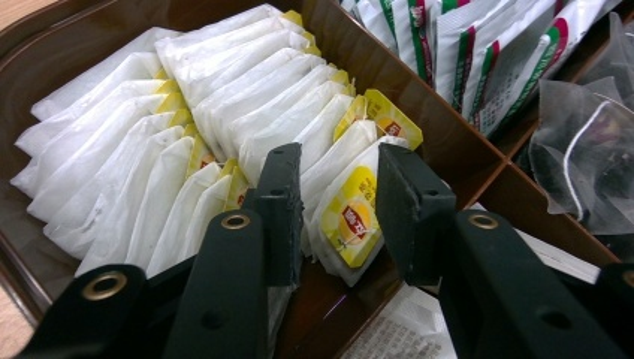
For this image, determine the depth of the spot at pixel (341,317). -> 0.114 m
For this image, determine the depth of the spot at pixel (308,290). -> 0.132 m
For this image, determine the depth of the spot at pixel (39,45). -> 0.098 m
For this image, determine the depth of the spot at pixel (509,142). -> 0.120 m
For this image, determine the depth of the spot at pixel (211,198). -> 0.109 m
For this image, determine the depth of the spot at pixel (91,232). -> 0.097 m
